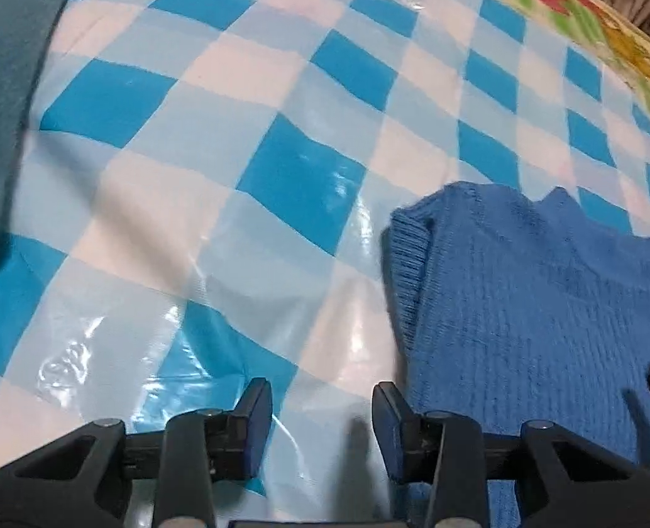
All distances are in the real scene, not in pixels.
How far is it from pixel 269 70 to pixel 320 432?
18.9cm

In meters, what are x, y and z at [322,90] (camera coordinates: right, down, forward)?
(-0.001, -0.098, 0.252)

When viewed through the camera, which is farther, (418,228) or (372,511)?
(418,228)

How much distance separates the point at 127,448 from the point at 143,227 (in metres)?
0.103

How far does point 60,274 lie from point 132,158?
0.196ft

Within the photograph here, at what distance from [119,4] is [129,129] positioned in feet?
0.408

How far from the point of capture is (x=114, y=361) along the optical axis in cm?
14.9

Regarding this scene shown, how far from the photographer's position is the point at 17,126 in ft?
0.566

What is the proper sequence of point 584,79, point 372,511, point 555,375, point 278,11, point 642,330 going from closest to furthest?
1. point 372,511
2. point 555,375
3. point 642,330
4. point 278,11
5. point 584,79

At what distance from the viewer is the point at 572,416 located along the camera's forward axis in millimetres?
189

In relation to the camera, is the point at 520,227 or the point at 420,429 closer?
the point at 420,429

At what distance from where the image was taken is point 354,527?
61 mm

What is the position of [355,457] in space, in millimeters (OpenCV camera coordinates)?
(11, 71, 161)

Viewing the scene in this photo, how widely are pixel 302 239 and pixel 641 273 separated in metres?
0.242

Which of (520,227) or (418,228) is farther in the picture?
(520,227)

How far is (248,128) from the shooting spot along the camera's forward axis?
0.214 m

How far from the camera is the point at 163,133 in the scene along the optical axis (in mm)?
199

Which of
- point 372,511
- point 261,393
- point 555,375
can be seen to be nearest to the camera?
point 261,393

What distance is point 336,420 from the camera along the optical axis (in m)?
0.166

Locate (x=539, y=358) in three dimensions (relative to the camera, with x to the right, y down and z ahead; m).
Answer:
(0.102, 0.044, 0.203)

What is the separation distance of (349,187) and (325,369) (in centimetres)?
9.3

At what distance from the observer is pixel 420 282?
0.202 m

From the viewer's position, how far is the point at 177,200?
181mm
